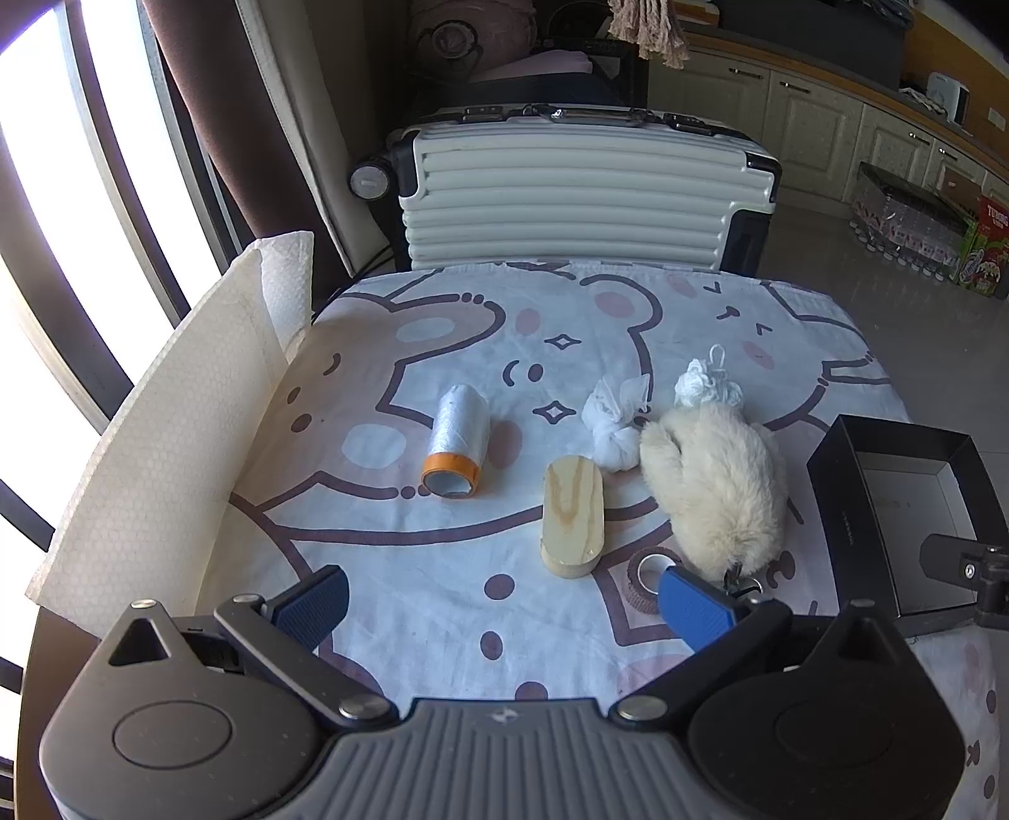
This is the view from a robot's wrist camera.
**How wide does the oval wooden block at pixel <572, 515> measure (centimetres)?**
I'd put it at 4.4 centimetres.

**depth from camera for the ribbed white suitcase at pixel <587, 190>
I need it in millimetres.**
About 488 millimetres from the camera.

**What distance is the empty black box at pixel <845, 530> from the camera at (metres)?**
0.294 metres from the camera.

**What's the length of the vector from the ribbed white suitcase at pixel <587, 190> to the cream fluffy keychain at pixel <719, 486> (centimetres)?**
Estimated: 39.5 centimetres.

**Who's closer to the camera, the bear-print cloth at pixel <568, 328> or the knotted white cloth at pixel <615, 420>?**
The nearer one is the knotted white cloth.

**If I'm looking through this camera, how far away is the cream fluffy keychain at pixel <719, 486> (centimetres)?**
Around 29.0 centimetres.

